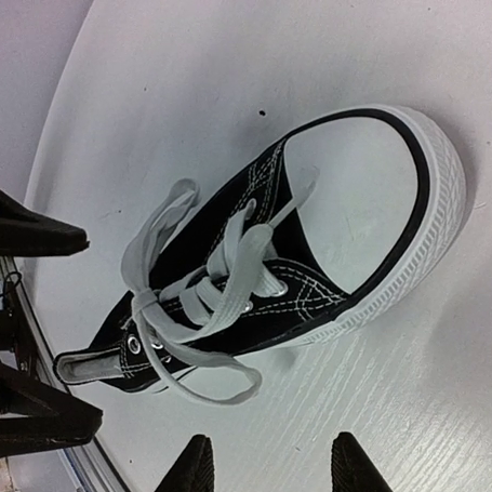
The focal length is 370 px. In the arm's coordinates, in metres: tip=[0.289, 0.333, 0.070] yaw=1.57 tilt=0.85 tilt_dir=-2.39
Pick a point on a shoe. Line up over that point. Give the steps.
Shoe: at (326, 231)
Spot straight below the gripper: (380, 393)
Error right in the image: about -0.002 m
Error up in the image: about 0.064 m
Image right, in the arm's axes = (cos(yaw), sin(yaw)) = (cos(1.57), sin(1.57)) = (0.001, 1.000)
Image up, in the arm's axes = (-sin(yaw), cos(yaw)) = (-1.000, 0.001)
Move = error right * image right + error up * image up = -0.002 * (0.001, 1.000) + 0.064 * (-1.000, 0.001) = (-0.064, -0.002) m
Goal = tip + move = (0.289, 0.333) + (-0.064, -0.002) = (0.225, 0.331) m
Distance to move = sqrt((-0.064)^2 + (-0.002)^2) = 0.064 m
Lined up before moving (within 0.02 m)? 0.064 >= 0.02, so no
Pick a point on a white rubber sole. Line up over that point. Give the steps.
White rubber sole: at (440, 224)
Spot straight below the gripper: (380, 393)
Error right in the image: about 0.034 m
Error up in the image: about 0.064 m
Image right, in the arm's axes = (cos(yaw), sin(yaw)) = (cos(1.57), sin(1.57)) = (0.001, 1.000)
Image up, in the arm's axes = (-sin(yaw), cos(yaw)) = (-1.000, 0.001)
Move = error right * image right + error up * image up = 0.034 * (0.001, 1.000) + 0.064 * (-1.000, 0.001) = (-0.064, 0.034) m
Goal = tip + move = (0.289, 0.333) + (-0.064, 0.034) = (0.225, 0.367) m
Distance to move = sqrt((-0.064)^2 + 0.034^2) = 0.072 m
Lined up before moving (within 0.02 m)? 0.072 >= 0.02, so no
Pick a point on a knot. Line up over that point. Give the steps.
Knot: at (145, 297)
Spot straight below the gripper: (380, 393)
Error right in the image: about -0.078 m
Error up in the image: about 0.043 m
Image right, in the arm's axes = (cos(yaw), sin(yaw)) = (cos(1.57), sin(1.57)) = (0.001, 1.000)
Image up, in the arm's axes = (-sin(yaw), cos(yaw)) = (-1.000, 0.001)
Move = error right * image right + error up * image up = -0.078 * (0.001, 1.000) + 0.043 * (-1.000, 0.001) = (-0.043, -0.078) m
Goal = tip + move = (0.289, 0.333) + (-0.043, -0.078) = (0.246, 0.255) m
Distance to move = sqrt((-0.043)^2 + (-0.078)^2) = 0.089 m
Lined up before moving (within 0.02 m)? 0.089 >= 0.02, so no
